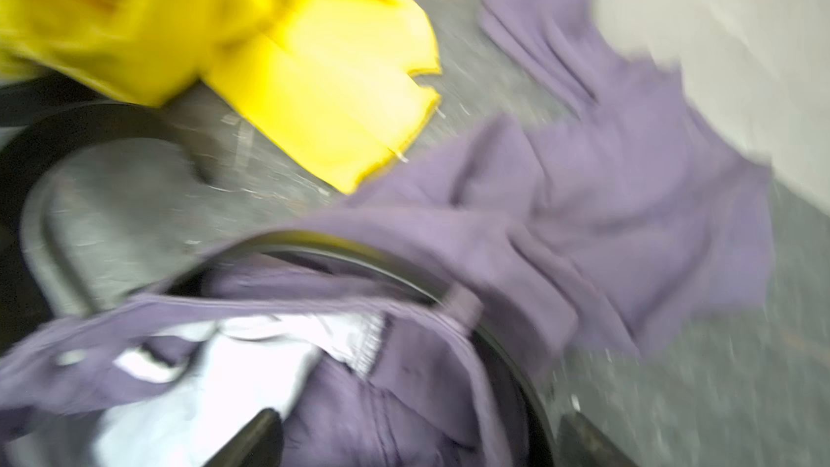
Operator: Is the purple trousers at column 608, row 206 leftward or rightward of the gripper?
Robot: right
Operator: Would the purple trousers at column 608, row 206 remain out ahead of the end effector after it moves 100 mm forward? Write 1 for yes and 0 for no.
Robot: 1
